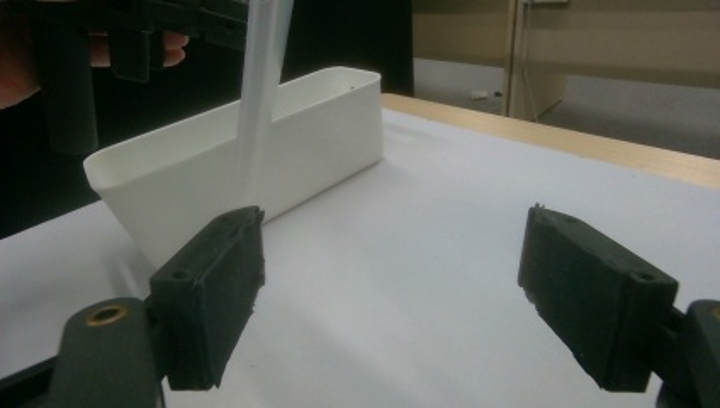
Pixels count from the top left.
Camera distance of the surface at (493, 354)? 21.6 centimetres.
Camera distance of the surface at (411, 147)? 44.1 centimetres.
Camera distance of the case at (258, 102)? 15.4 centimetres.
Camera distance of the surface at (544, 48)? 150.7 centimetres.
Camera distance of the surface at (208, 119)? 36.8 centimetres.
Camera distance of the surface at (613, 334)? 6.9 centimetres.
